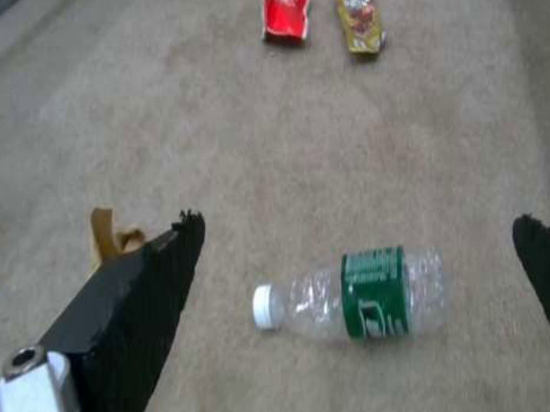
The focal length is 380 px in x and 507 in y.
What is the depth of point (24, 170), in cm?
55.5
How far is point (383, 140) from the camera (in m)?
0.520
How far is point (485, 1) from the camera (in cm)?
70.4
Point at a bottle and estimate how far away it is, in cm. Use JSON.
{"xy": [386, 292], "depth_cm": 31.6}
